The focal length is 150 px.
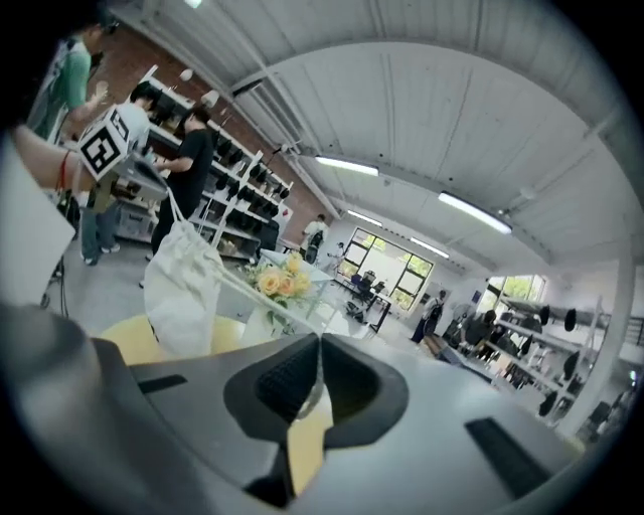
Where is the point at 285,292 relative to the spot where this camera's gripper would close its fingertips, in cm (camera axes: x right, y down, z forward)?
(-7.4, 1.6, 19.0)

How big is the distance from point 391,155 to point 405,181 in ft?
1.575

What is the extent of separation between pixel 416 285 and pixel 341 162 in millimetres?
4008

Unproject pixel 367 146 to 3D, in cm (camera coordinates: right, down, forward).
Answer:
(70.7, -185.4, 211.9)

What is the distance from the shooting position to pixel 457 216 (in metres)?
2.387

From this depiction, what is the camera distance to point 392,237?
4665mm

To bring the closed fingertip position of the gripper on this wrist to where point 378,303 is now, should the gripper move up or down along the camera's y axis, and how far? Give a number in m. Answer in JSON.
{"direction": "down", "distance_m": 1.572}

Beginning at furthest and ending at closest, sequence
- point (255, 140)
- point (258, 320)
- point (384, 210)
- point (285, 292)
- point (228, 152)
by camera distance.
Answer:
point (384, 210) → point (255, 140) → point (228, 152) → point (258, 320) → point (285, 292)

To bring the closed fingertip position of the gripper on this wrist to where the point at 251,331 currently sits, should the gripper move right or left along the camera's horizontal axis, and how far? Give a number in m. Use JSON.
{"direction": "left", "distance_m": 0.190}

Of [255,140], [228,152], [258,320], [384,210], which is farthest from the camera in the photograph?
[384,210]

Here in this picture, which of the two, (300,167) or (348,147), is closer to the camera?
(348,147)

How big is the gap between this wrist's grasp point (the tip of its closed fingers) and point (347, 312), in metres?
3.663

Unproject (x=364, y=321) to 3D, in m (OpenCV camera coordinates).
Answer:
(0.874, 1.393, 3.125)

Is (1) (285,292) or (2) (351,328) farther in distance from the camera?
(2) (351,328)

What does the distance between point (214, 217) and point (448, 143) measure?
3468 millimetres

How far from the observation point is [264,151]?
104.72 inches

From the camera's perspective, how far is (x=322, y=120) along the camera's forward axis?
194.0 centimetres

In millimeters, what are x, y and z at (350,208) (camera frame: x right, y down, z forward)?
(841, -1624, 4776)

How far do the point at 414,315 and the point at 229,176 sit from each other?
582.1 cm

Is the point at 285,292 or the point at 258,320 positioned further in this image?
the point at 258,320

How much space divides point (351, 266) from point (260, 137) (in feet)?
14.260

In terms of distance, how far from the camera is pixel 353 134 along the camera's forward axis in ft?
6.537

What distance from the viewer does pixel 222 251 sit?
240.8 cm

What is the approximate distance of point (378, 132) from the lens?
1.720m

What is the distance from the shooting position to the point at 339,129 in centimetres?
200.8

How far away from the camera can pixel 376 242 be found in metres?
4.774

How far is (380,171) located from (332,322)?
114.02 inches
